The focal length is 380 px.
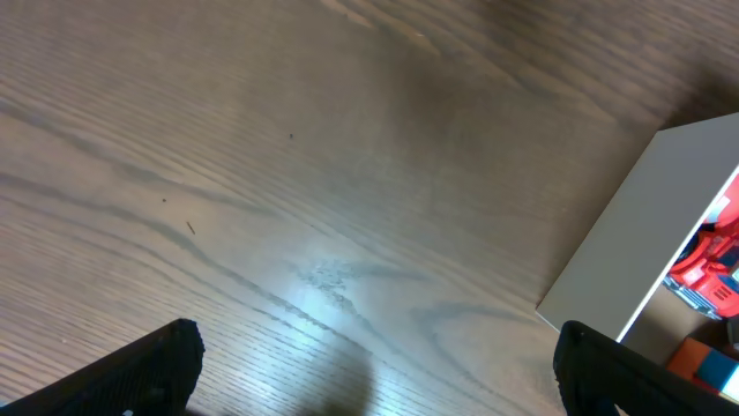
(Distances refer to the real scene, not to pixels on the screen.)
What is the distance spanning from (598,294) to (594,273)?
25mm

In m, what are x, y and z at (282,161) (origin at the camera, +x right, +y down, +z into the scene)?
(-0.079, -0.041, 0.328)

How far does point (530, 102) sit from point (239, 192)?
26.3 cm

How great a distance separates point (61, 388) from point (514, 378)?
341 mm

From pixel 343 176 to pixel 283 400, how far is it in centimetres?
21.0

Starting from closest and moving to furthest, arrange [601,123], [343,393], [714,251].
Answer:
[714,251] < [601,123] < [343,393]

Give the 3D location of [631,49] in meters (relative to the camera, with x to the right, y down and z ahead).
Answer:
(0.216, -0.133, 0.309)

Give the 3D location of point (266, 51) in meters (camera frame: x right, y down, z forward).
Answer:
(-0.092, -0.136, 0.325)

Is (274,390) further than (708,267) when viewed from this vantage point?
Yes

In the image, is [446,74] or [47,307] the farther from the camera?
[47,307]

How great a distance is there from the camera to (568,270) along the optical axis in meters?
0.313

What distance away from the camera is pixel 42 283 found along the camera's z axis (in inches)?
13.58

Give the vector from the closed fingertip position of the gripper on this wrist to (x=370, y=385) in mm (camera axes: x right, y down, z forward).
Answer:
(-1, 124, 239)

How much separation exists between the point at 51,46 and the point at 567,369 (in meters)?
0.455

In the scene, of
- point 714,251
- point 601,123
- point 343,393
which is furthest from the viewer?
point 343,393

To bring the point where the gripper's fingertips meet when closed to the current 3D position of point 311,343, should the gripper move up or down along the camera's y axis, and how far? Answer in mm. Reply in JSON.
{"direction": "down", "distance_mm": 87}

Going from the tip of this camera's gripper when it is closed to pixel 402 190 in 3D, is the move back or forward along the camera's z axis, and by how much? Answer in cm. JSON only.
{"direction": "forward", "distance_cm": 22.9}

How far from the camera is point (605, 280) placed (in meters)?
0.260

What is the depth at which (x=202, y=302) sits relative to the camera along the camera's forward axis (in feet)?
1.109

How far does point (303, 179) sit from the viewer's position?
1.077 ft

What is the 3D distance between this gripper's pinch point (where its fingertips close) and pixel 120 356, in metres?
0.053

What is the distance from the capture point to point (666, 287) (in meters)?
0.303

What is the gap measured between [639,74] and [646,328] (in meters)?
0.215

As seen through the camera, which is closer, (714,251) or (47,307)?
(714,251)

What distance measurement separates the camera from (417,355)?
1.084 feet

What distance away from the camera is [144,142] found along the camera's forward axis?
1.095 feet

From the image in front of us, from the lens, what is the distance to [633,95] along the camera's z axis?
0.311m
